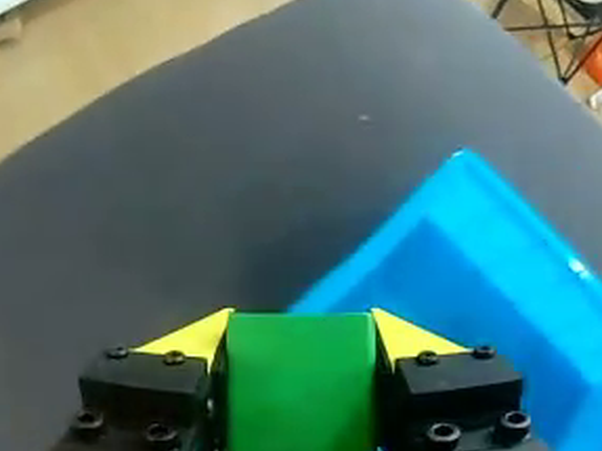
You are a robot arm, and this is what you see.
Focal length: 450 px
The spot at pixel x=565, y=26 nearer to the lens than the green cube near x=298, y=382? no
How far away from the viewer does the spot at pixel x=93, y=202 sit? Roughly 27.6 cm from the viewpoint.
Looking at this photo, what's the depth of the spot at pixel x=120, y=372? It's about 7.7 cm away.
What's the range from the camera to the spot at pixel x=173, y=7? 128.7 cm from the camera.
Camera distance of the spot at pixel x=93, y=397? 7.4 cm.
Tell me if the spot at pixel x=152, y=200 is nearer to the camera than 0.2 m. no
